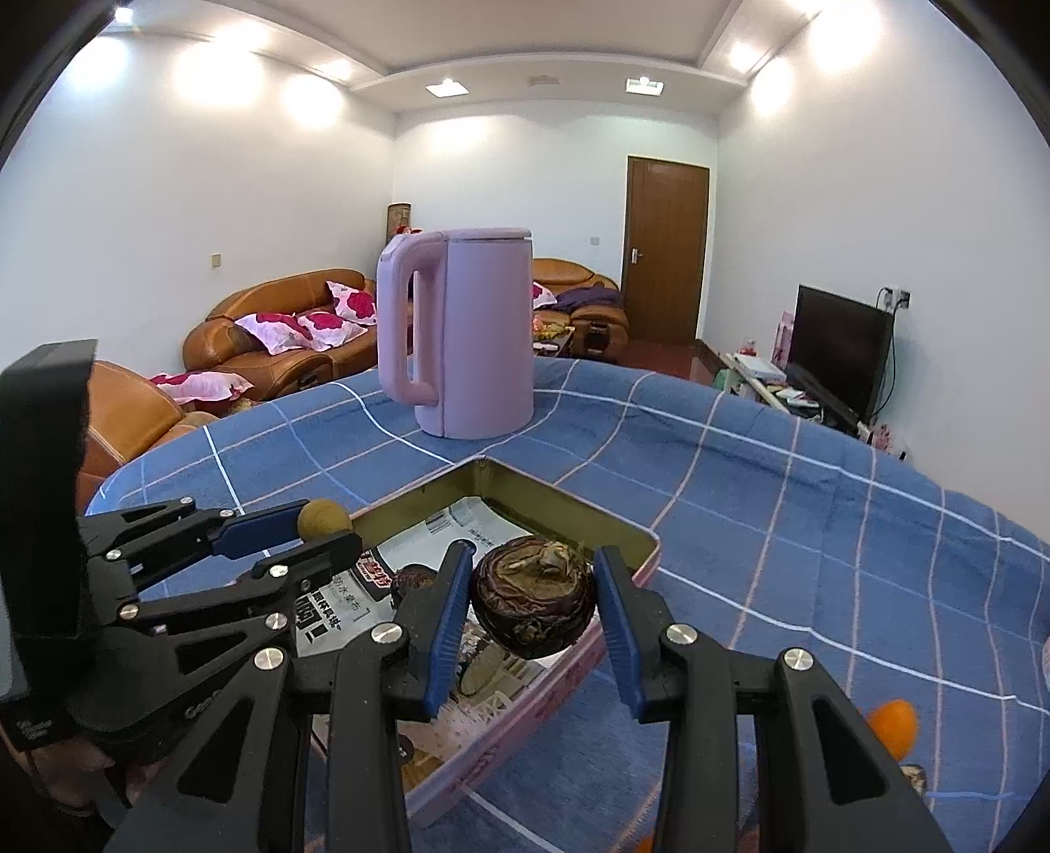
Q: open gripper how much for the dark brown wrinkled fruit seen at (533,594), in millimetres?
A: About 34 mm
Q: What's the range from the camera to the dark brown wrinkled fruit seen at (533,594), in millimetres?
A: About 104 mm
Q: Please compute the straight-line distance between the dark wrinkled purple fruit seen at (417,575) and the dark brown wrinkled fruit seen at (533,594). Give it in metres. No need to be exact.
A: About 0.12 m
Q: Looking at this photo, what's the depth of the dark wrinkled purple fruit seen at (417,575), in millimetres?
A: About 208 mm
